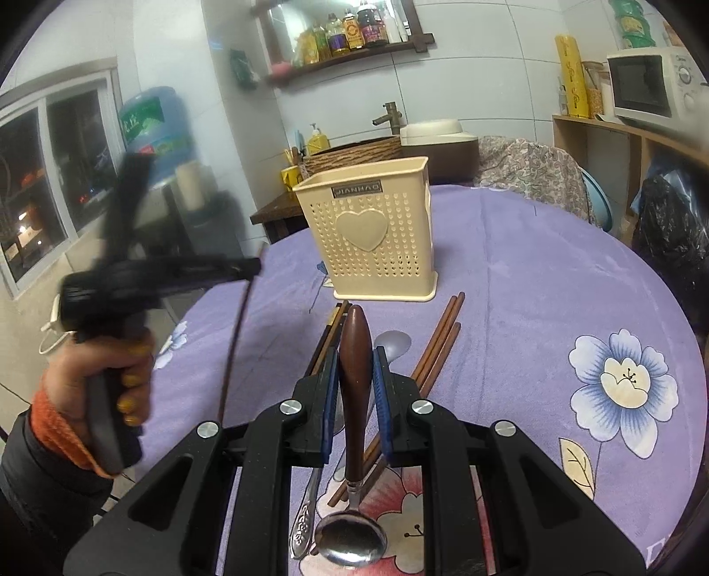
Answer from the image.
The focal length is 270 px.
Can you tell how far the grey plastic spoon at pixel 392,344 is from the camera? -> about 27.0 centimeters
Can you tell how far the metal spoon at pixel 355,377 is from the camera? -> about 10.9 centimeters
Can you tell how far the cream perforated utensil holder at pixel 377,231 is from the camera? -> about 28.0 centimeters
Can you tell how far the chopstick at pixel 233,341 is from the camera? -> about 31.6 centimeters
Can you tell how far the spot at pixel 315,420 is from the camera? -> about 7.6 centimeters
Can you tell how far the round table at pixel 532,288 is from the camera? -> about 27.9 centimeters
